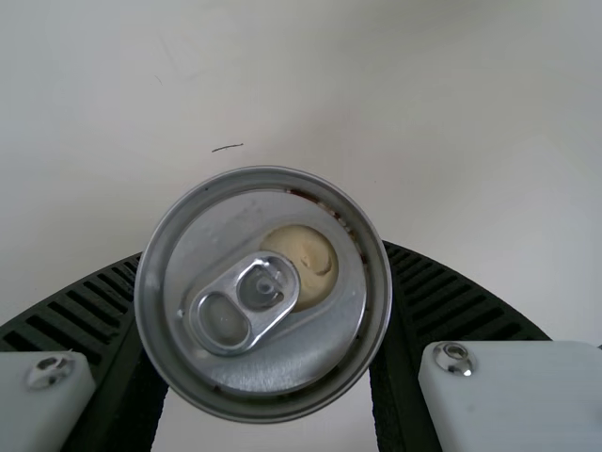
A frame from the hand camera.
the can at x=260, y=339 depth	8 centimeters
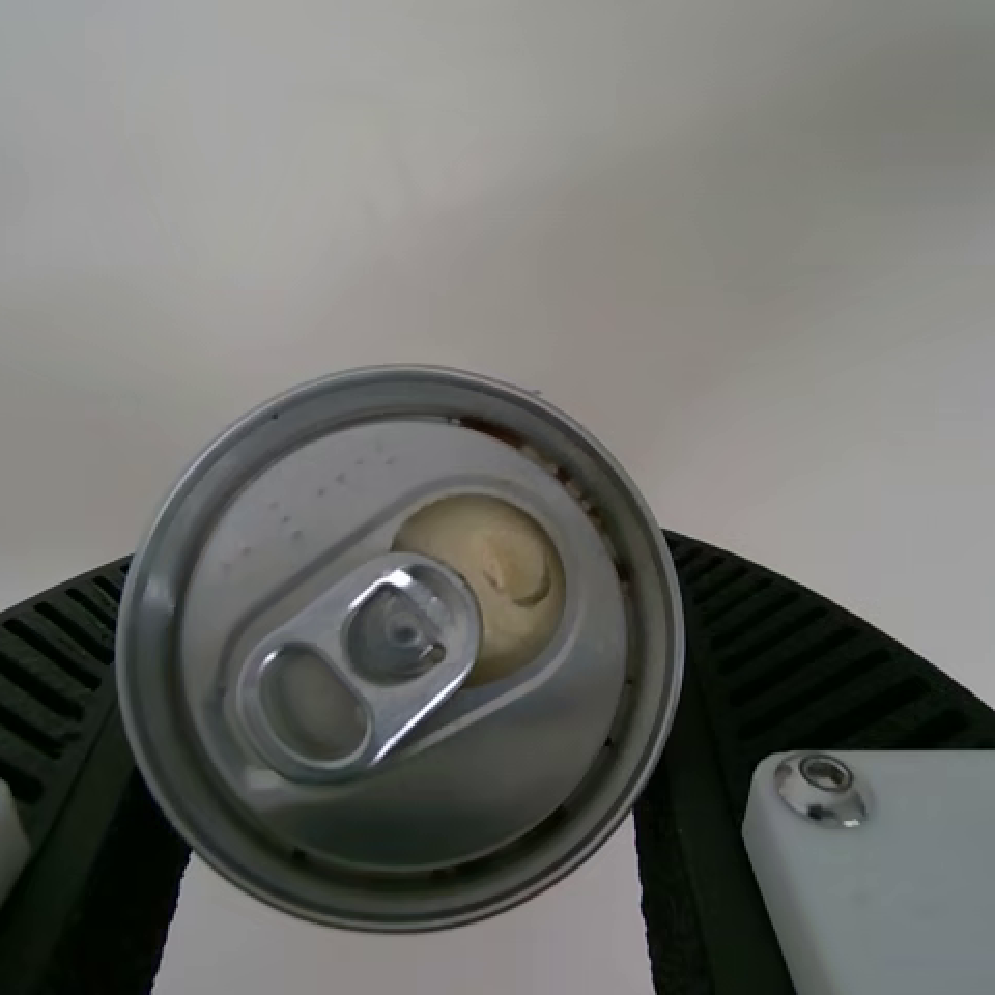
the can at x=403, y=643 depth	9 centimeters
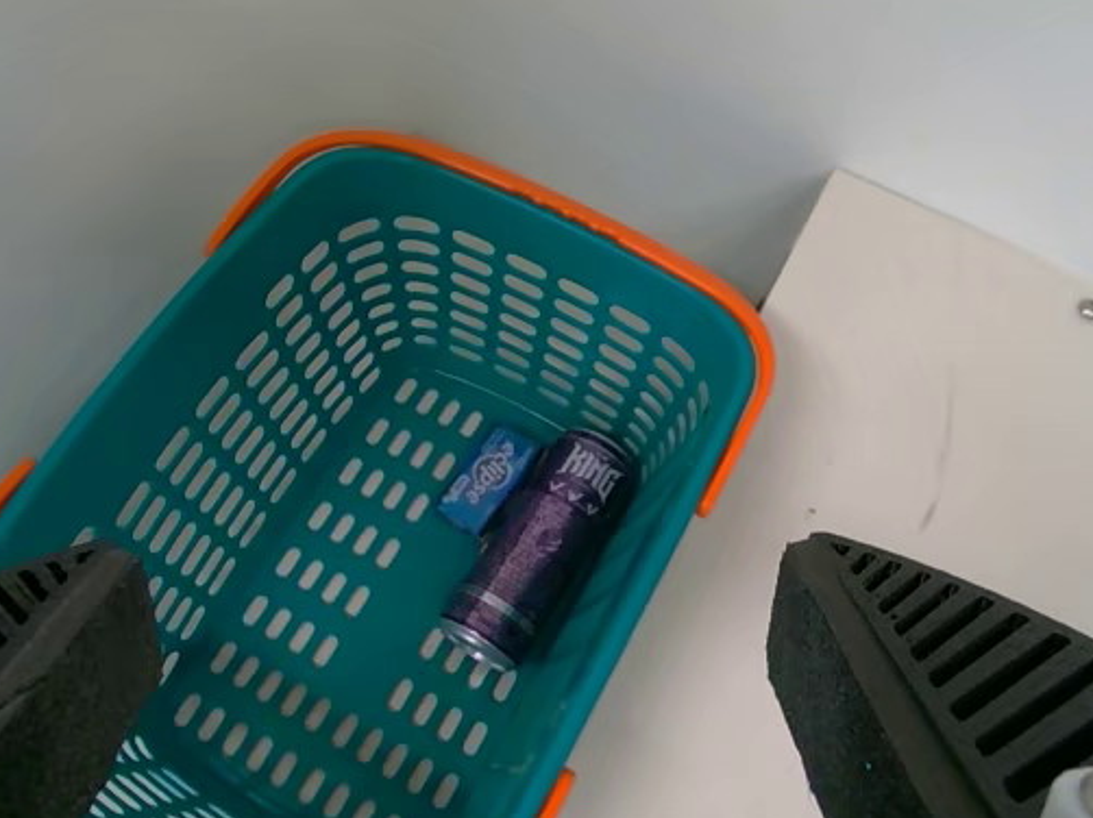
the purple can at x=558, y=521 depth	53 centimeters
